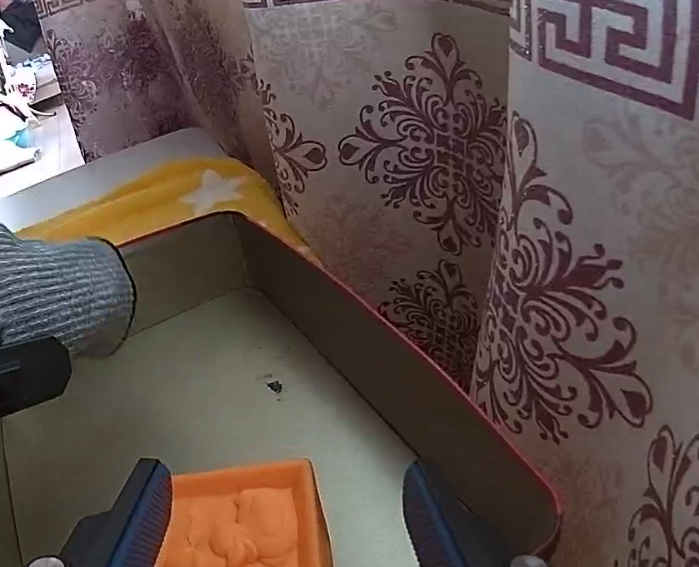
Q1. What's the camera's distance to the spot at pixel x=417, y=216?
A1. Maybe 34.9 cm.

Q2. Where in the image can you see any container? If it isn't there, say "missing".
A2. x=338, y=303

Q3. So which is further, the spot at pixel x=45, y=167 or the spot at pixel x=295, y=415?
A3. The farther one is the spot at pixel x=45, y=167.

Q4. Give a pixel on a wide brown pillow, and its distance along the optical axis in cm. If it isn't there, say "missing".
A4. missing

